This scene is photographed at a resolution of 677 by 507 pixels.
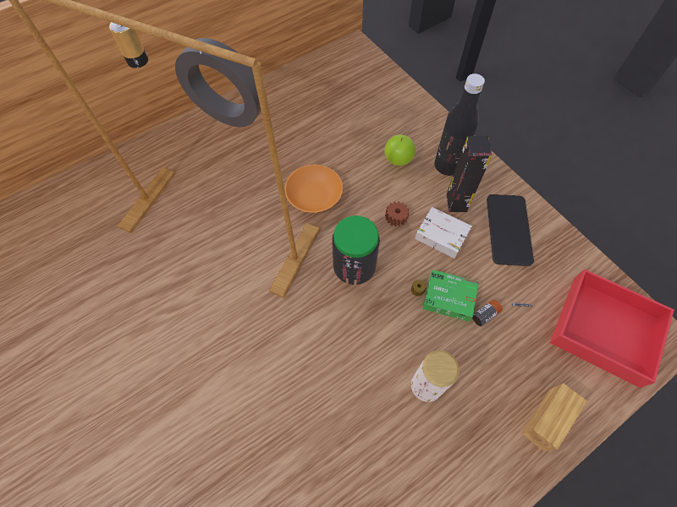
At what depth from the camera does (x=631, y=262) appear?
177.0 centimetres

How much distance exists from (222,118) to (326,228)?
1.237 ft

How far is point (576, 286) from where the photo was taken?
823 mm

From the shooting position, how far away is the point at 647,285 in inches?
67.97

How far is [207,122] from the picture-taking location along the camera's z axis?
1.055 meters

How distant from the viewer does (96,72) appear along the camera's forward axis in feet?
2.879

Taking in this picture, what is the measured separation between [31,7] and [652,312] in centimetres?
117.1

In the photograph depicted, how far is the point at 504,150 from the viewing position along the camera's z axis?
2023 mm

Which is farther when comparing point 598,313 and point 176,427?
point 598,313

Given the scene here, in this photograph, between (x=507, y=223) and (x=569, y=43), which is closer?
(x=507, y=223)

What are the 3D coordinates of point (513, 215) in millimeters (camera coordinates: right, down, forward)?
(352, -78, 926)

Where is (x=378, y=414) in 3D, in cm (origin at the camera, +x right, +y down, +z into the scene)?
(6.7, 26.7, 76.1)

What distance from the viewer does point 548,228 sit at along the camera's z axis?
3.021 feet

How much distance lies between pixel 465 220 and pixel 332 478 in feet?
1.769

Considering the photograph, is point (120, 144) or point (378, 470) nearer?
point (378, 470)

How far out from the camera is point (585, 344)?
0.810m

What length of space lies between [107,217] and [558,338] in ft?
2.923
